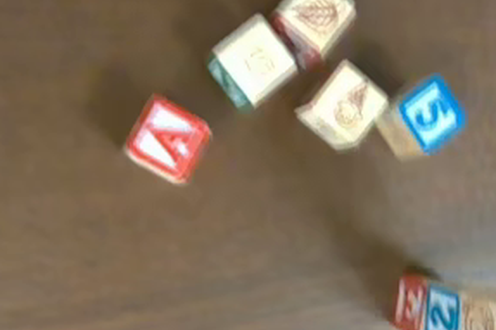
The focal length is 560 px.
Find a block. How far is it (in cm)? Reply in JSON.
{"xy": [249, 66], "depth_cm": 25.9}
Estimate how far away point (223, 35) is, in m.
0.286
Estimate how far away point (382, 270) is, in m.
0.307
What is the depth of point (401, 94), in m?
0.285
